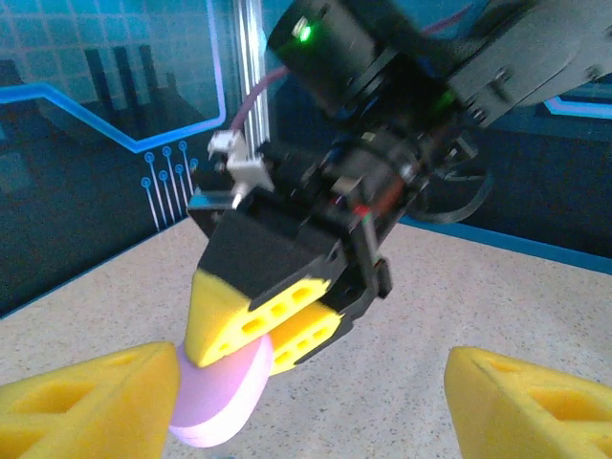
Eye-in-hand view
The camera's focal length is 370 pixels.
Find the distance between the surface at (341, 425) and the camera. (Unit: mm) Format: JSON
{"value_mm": 338}
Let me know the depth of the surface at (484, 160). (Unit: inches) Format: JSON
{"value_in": 23.9}
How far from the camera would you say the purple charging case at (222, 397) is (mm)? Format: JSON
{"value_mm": 145}
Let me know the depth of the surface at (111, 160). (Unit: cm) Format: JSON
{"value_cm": 57.5}
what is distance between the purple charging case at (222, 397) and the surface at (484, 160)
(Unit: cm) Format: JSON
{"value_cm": 59.4}
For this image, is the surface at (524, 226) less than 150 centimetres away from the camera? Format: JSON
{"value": true}
